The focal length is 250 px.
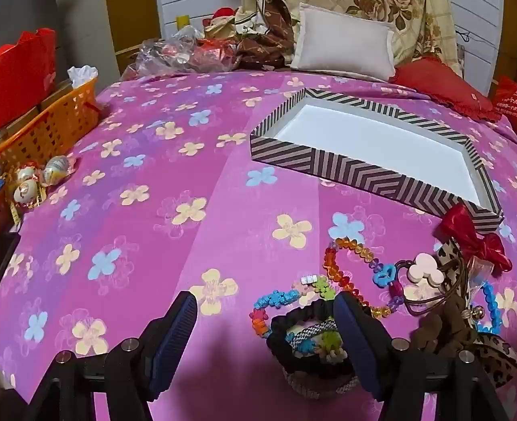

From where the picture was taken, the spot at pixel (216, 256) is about 21 centimeters away.
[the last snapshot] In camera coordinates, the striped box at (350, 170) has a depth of 25 centimeters.
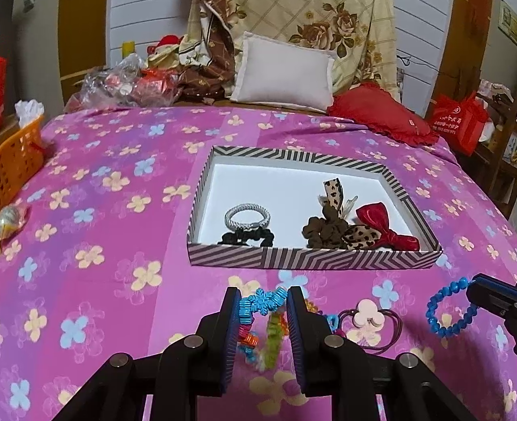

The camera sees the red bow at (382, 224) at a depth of 31 centimeters.
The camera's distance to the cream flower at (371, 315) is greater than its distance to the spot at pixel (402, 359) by 16 centimeters.
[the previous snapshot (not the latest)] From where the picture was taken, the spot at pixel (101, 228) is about 24 centimeters away.
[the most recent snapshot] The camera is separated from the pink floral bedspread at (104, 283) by 23 centimeters.
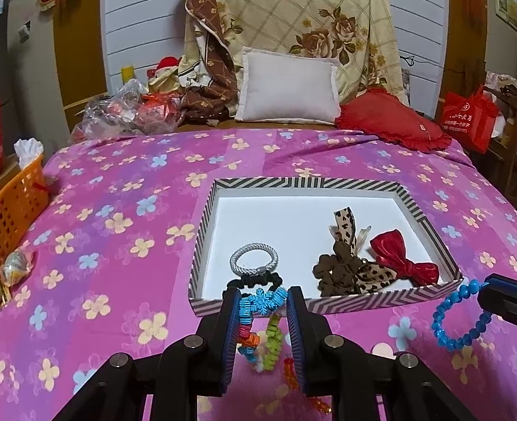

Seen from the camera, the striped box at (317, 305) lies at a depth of 23 centimeters.
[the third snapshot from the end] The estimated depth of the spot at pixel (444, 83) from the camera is 56 centimeters.
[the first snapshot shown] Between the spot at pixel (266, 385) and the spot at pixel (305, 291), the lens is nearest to the spot at pixel (266, 385).
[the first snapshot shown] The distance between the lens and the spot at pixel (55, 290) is 18 centimeters.
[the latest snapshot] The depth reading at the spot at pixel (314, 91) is 88 centimeters.
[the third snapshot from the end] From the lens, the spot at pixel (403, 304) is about 17 centimeters away.
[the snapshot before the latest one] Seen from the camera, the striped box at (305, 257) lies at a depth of 25 centimeters.
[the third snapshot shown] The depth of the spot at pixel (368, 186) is 40 centimeters.
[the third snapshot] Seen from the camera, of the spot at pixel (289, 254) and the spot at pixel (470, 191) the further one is the spot at pixel (470, 191).
